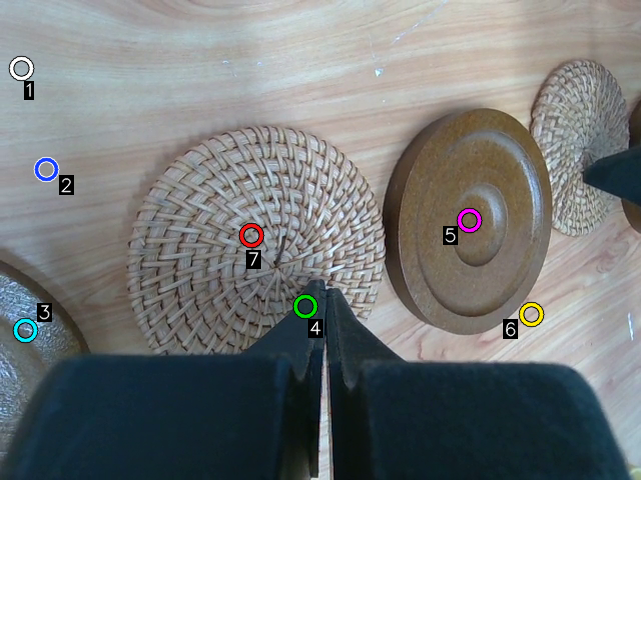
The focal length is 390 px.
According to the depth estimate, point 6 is 23.6 cm from the camera.
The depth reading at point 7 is 13.4 cm.
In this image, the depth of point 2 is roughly 11.0 cm.
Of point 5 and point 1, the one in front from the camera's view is point 1.
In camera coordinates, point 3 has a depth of 10.5 cm.
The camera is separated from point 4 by 11.5 cm.
